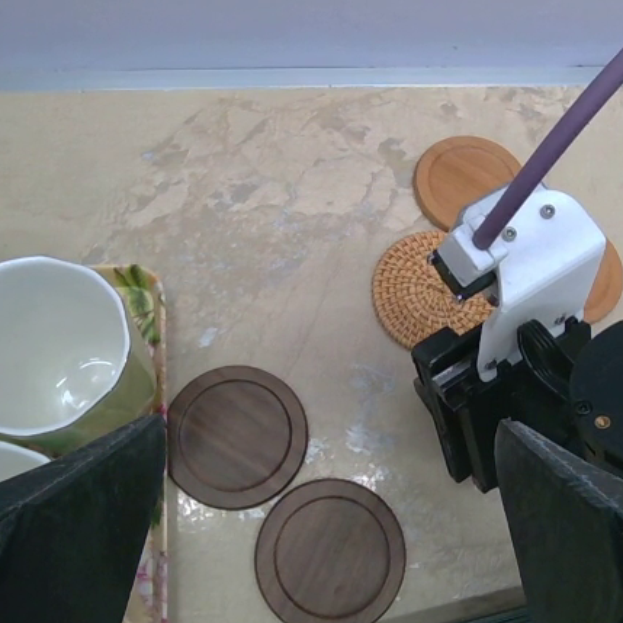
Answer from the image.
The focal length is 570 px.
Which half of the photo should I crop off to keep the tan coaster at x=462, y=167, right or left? left
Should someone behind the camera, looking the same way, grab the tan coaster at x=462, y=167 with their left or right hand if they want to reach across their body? left
